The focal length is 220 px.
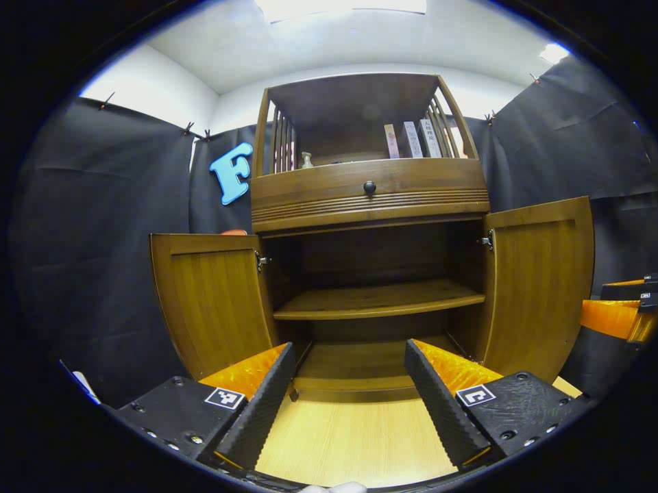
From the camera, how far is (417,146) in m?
0.655

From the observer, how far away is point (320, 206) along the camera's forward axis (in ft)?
1.566

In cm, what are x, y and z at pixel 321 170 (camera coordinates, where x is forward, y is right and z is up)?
(48.0, -2.1, 19.9)

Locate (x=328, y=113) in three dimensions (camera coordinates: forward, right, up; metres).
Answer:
(0.742, -0.018, 0.616)

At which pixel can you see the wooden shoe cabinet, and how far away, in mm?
[369,198], 458 mm

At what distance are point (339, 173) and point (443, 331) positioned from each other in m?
0.842

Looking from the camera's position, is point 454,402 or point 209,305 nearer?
point 454,402

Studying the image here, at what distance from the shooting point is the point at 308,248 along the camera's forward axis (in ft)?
2.905

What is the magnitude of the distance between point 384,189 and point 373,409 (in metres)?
0.712

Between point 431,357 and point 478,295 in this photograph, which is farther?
point 478,295

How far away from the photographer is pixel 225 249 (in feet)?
1.343

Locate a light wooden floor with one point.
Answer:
(356, 438)

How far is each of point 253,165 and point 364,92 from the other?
49.9 centimetres

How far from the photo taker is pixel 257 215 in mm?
502

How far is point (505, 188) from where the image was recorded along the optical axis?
0.929 metres

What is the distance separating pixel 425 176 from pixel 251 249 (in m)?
0.449

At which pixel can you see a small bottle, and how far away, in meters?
[306,160], 0.852 meters

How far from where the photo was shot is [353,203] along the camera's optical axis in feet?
1.524

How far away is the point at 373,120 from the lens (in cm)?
78.4

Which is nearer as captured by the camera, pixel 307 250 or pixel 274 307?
pixel 274 307
